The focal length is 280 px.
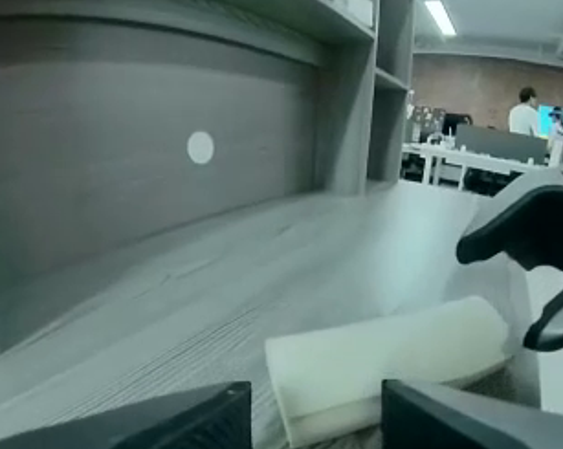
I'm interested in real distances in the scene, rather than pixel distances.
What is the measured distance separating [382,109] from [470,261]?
27.07 inches

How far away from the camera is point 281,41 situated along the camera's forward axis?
0.462 metres

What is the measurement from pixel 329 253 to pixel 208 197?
233mm

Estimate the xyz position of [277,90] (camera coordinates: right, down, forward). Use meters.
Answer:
(-0.011, -0.261, 0.514)

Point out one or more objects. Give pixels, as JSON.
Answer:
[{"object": "glasses case", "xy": [397, 356]}]

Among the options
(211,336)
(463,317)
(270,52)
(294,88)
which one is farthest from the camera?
(294,88)

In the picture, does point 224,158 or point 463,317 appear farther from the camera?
point 224,158

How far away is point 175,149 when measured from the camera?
392 mm

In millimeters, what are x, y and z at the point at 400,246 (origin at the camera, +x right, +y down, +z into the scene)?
(161, 29, 349)

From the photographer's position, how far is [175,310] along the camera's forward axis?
0.753ft

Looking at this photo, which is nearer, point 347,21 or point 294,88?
point 347,21

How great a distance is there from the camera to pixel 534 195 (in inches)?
5.69

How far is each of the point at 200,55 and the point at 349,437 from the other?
472 mm

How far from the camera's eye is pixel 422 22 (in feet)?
11.411

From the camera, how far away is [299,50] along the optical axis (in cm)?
50.4

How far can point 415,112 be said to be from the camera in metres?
2.430

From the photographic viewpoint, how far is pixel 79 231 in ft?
1.019

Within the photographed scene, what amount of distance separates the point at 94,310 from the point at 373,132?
2.594ft
